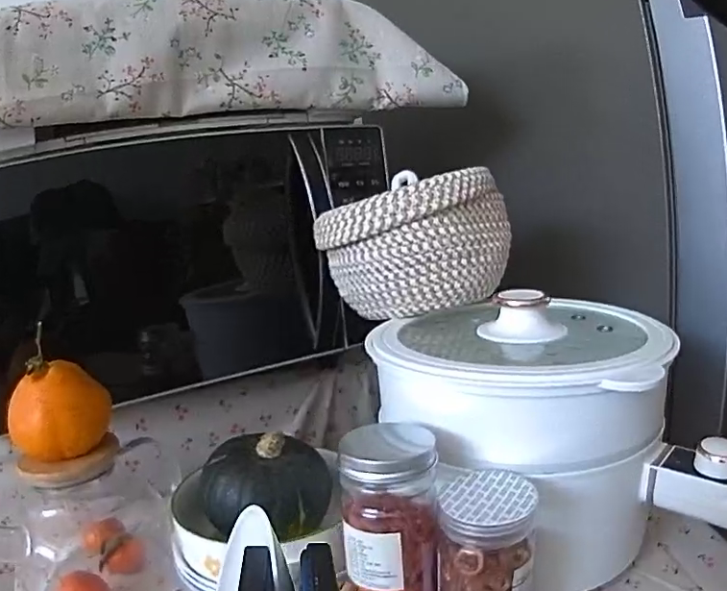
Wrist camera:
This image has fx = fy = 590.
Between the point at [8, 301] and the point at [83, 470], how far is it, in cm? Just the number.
18.1
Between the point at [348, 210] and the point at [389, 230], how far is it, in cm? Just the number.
3.7
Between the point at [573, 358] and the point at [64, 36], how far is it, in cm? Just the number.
48.0
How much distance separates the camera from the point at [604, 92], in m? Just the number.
0.589
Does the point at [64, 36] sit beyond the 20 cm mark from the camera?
yes
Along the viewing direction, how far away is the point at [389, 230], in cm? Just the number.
45.9
